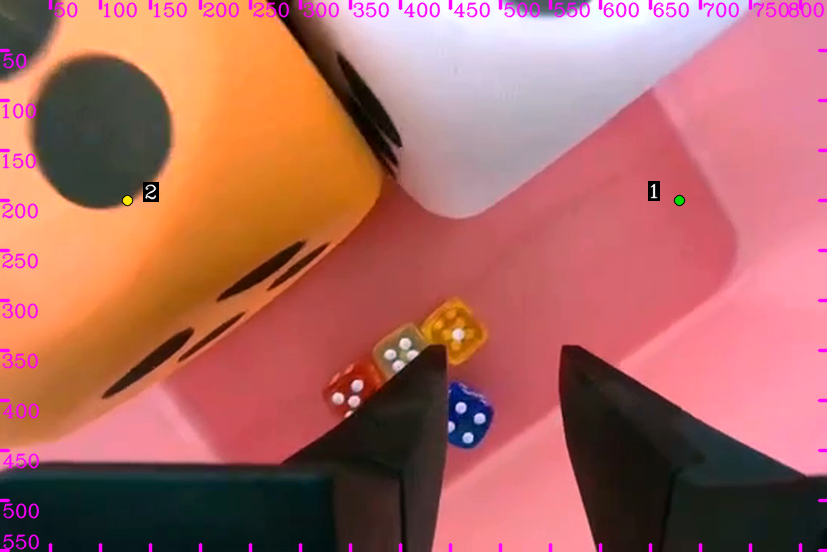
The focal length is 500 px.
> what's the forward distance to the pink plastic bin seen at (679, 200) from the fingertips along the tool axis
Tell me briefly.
About 5.6 cm along the axis.
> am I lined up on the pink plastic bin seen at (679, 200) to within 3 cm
no
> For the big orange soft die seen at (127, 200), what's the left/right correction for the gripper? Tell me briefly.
Roughly 5.0 cm to the left.
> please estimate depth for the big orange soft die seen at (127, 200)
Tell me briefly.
6.0 cm.
